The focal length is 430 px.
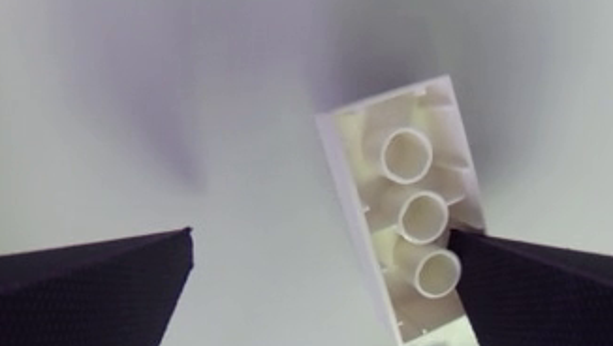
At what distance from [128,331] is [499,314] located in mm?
81

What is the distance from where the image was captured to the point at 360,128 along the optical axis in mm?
97

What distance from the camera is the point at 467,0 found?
0.11 meters

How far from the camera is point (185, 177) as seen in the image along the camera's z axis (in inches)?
5.38

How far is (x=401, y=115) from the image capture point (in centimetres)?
9.8

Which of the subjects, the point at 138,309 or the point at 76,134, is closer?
the point at 138,309

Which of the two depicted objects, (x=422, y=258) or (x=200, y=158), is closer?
(x=422, y=258)

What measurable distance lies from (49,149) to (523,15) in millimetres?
172

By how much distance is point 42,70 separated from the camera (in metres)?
0.14

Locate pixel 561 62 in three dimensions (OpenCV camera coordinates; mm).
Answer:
(75, -31, 108)

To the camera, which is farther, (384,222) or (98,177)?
(98,177)

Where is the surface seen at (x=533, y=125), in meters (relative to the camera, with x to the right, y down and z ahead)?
(0.067, -0.013, 0.113)

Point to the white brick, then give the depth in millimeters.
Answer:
(410, 220), 100 millimeters

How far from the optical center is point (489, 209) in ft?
0.40

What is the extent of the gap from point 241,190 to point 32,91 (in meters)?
0.10

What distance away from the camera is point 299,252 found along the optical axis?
0.14 m

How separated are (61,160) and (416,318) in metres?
0.14

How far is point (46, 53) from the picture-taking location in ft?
0.45
